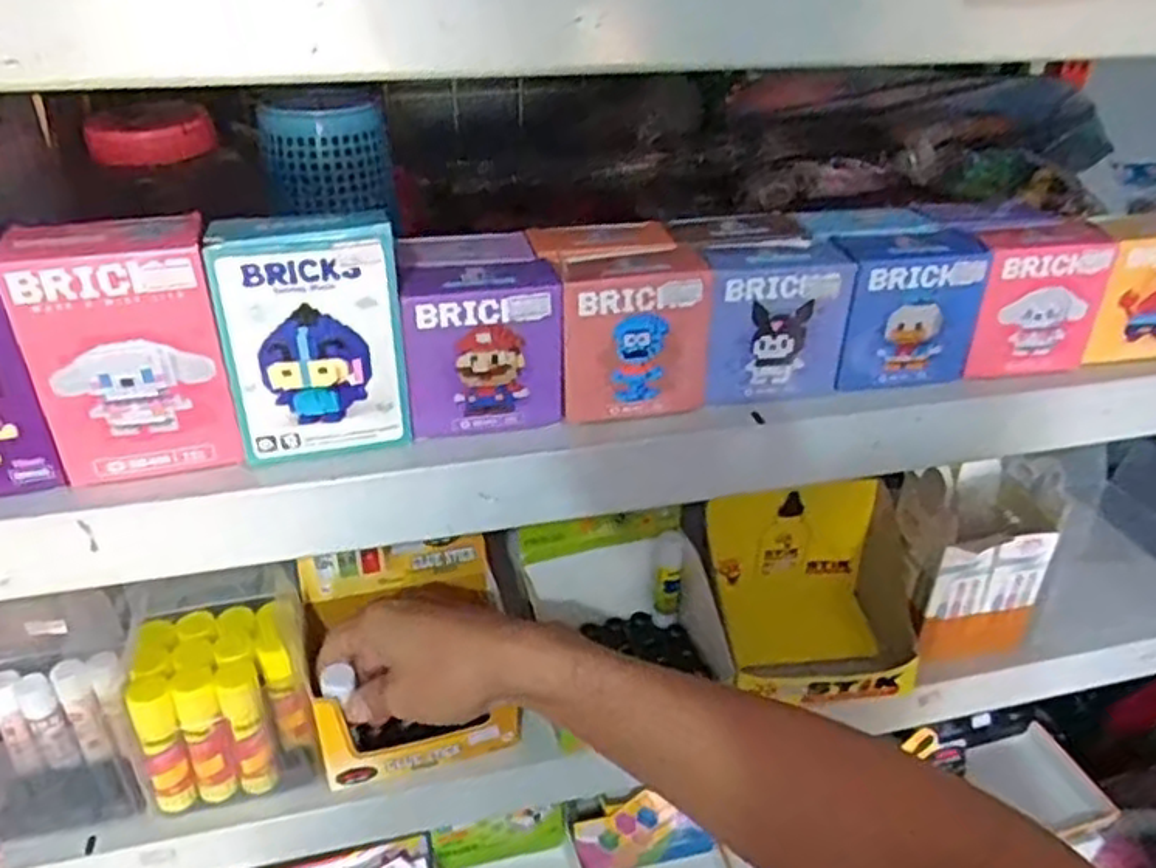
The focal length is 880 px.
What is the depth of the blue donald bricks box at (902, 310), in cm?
50.3
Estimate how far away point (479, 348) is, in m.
0.43
